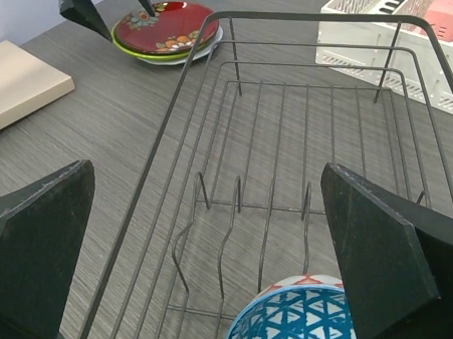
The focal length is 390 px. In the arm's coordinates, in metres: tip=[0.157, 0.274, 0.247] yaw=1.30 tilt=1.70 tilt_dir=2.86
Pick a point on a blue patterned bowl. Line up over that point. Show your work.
Blue patterned bowl: pixel (292, 329)
Spot straight below the gripper: (236, 323)
Gap right in the picture: about 0.037 m
Gap up in the picture: about 0.010 m
Picture right, in the arm's axes = (cos(yaw), sin(yaw)) = (cos(1.30), sin(1.30)) = (0.267, 0.964)
Picture up, in the arm's axes = (-sin(yaw), cos(yaw)) = (-0.964, 0.267)
Move = gap right * picture right + gap up * picture up = 0.037 * (0.267, 0.964) + 0.010 * (-0.964, 0.267) = (0.000, 0.038) m
New position = tip + move = (0.157, 0.274) + (0.000, 0.038) = (0.157, 0.312) m
Length of the move = sqrt(0.000^2 + 0.038^2) = 0.038 m
Lined up already (within 0.02 m)? 0.038 >= 0.02, so no
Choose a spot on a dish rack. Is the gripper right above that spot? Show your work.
Dish rack: pixel (322, 16)
Spot straight below the gripper: (236, 323)
Gap right in the picture: about 0.115 m
Gap up in the picture: about 0.322 m
Picture right, in the arm's axes = (cos(yaw), sin(yaw)) = (cos(1.30), sin(1.30)) = (0.267, 0.964)
Picture up, in the arm's axes = (-sin(yaw), cos(yaw)) = (-0.964, 0.267)
Move = gap right * picture right + gap up * picture up = 0.115 * (0.267, 0.964) + 0.322 * (-0.964, 0.267) = (-0.280, 0.197) m
New position = tip + move = (0.157, 0.274) + (-0.280, 0.197) = (-0.123, 0.471) m
Length of the move = sqrt((-0.280)^2 + 0.197^2) = 0.342 m
Lined up (within 0.02 m)? 0.342 >= 0.02, so no
